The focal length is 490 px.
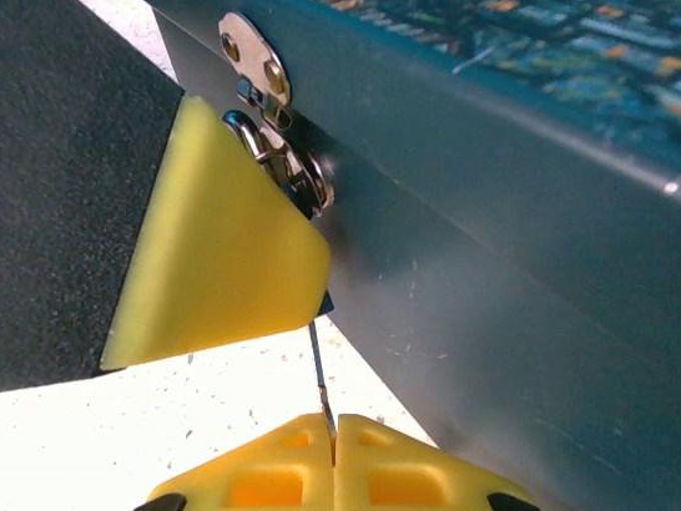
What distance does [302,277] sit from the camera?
82mm

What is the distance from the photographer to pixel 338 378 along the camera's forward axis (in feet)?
0.521

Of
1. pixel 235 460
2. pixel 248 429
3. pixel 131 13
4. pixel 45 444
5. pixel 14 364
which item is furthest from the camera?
pixel 131 13

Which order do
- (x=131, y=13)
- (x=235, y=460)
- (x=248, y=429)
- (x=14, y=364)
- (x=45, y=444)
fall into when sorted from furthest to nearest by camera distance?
(x=131, y=13) → (x=45, y=444) → (x=248, y=429) → (x=235, y=460) → (x=14, y=364)

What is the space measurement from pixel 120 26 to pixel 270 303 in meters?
0.437

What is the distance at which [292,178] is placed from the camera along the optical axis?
9.5 centimetres

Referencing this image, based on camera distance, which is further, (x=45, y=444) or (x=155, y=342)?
(x=45, y=444)

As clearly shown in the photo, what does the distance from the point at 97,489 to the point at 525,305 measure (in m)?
0.176

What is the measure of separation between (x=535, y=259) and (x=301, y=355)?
12.9 cm

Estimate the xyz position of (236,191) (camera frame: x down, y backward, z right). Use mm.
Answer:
(-8, -64, -14)

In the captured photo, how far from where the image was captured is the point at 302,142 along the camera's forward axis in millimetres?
95

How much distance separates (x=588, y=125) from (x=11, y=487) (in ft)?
0.780

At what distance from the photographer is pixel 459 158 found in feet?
0.172

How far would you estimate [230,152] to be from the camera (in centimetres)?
6.1

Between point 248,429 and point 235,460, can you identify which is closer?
point 235,460

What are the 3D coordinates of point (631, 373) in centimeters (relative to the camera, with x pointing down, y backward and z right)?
(1.3, -5.3, 3.1)

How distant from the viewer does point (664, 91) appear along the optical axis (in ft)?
0.138

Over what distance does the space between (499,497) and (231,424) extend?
0.121 metres

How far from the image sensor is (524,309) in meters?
0.063

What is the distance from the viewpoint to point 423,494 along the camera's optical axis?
0.073 metres

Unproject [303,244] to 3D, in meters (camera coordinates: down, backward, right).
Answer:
(-0.002, -0.080, -0.006)

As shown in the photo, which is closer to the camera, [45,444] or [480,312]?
[480,312]
